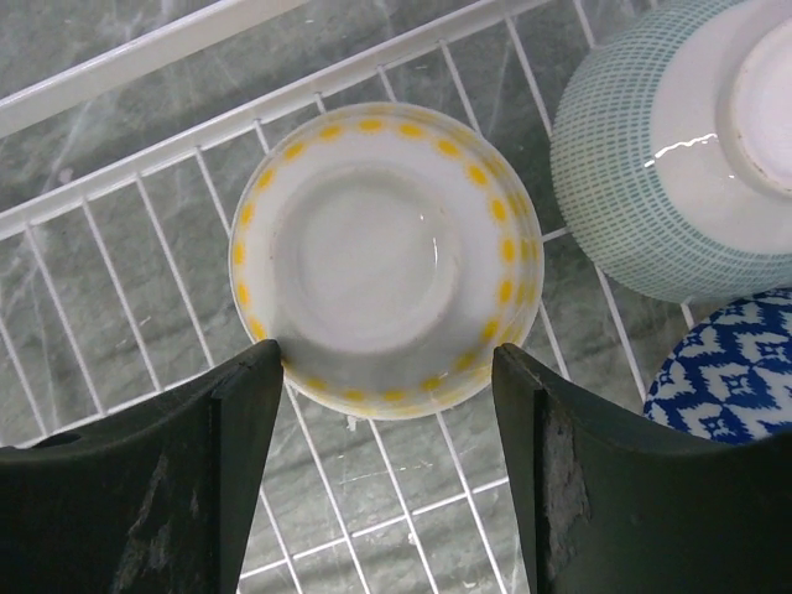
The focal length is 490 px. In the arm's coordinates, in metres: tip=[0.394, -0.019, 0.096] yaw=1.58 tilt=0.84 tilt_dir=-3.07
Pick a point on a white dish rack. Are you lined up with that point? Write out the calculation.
White dish rack: at (45, 99)
Going straight down, the gripper lands at: (395, 348)
Error right in the image ≈ -0.096 m
Error up in the image ≈ 0.071 m
Image right, in the arm's axes = (cos(yaw), sin(yaw)) = (cos(1.58), sin(1.58)) = (-0.009, 1.000)
Image up, in the arm's axes = (-sin(yaw), cos(yaw)) = (-1.000, -0.009)
Move = error right × image right + error up × image up = -0.096 × (-0.009, 1.000) + 0.071 × (-1.000, -0.009) = (-0.070, -0.097) m
Target = tip + move = (0.394, -0.019) + (-0.070, -0.097) = (0.324, -0.116) m
Distance to move = √((-0.070)² + (-0.097)²) = 0.120 m
Lined up (within 0.02 m)? 0.120 ≥ 0.02, so no
